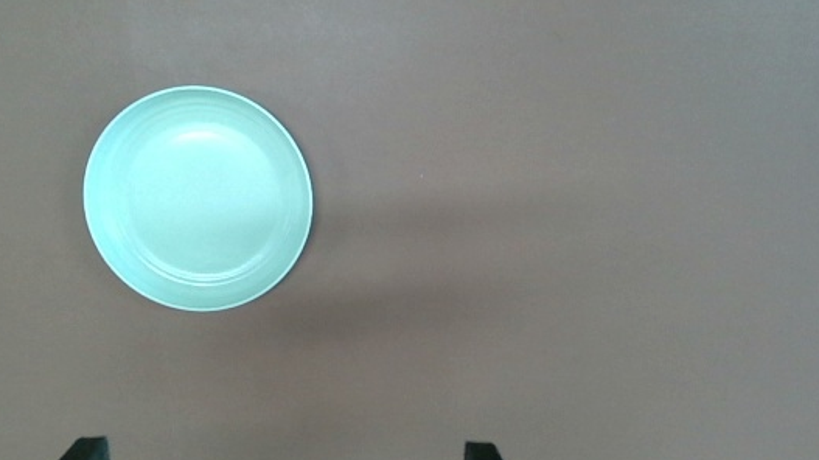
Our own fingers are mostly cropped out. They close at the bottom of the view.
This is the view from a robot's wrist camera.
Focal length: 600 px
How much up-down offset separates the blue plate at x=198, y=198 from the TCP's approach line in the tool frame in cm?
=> 4.9 centimetres up relative to the gripper axis.
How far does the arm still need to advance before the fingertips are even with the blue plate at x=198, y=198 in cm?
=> About 39.0 centimetres, forward only.
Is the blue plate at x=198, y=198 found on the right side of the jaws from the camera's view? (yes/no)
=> No.
